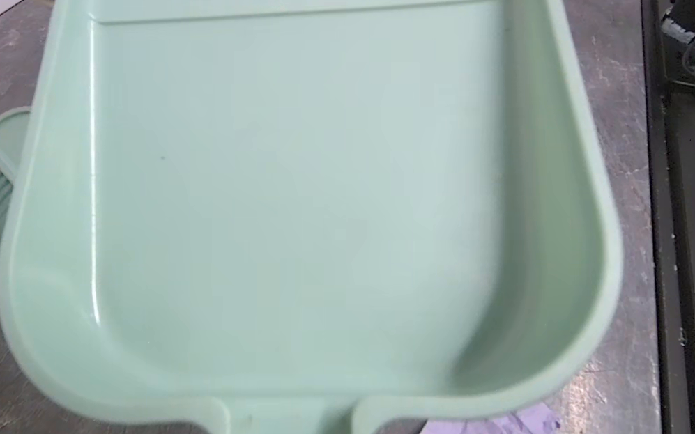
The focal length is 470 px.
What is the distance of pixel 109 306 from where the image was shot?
0.12 meters

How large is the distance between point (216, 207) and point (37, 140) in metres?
0.05

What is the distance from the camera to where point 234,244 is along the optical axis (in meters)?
0.13

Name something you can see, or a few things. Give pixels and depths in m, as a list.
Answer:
- mint dustpan [306, 170]: 0.133 m

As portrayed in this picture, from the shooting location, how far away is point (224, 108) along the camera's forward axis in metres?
0.14

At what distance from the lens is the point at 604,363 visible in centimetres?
30.0

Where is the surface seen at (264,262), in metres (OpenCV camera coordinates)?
(-0.024, 0.012, 0.128)

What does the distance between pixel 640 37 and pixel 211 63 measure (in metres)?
0.54

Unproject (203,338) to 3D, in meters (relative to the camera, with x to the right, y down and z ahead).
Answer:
(-0.040, 0.031, 0.123)

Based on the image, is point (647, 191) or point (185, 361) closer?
point (185, 361)

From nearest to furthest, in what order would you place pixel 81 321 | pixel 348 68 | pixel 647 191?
pixel 81 321 < pixel 348 68 < pixel 647 191

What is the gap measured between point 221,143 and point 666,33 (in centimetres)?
54.5

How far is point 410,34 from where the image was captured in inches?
5.55

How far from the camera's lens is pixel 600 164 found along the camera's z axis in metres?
0.11

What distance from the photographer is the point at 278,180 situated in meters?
0.13

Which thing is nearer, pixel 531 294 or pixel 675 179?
pixel 531 294

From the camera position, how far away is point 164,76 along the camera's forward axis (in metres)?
0.14

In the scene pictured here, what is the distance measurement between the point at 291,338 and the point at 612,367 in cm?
25.1
